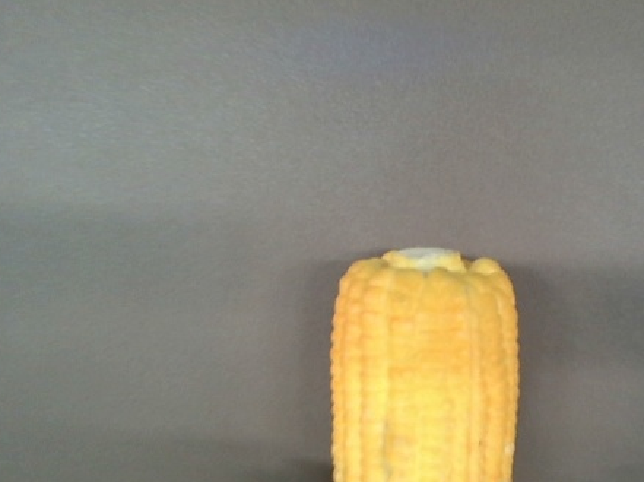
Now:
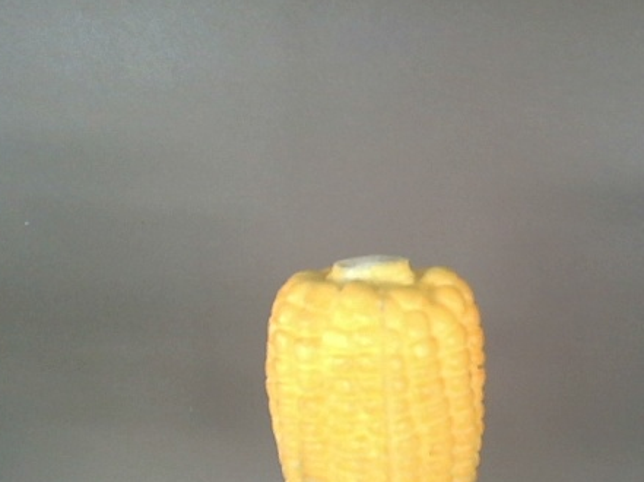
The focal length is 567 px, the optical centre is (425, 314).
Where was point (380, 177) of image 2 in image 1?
hidden
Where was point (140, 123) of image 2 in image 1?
out of view
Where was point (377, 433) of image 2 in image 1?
moved
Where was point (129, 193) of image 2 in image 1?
out of view
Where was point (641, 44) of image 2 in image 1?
out of view
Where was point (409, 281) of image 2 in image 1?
moved
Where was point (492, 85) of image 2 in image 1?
out of view
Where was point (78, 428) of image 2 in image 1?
out of view
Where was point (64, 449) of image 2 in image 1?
out of view
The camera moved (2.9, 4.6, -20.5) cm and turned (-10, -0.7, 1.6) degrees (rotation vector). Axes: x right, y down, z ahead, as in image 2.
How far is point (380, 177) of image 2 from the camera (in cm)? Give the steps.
In image 1: hidden, so can't triangulate
Estimated depth ~ 37.6 cm
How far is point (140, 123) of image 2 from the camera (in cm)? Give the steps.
In image 1: out of view, so can't triangulate
Estimated depth ~ 36.6 cm
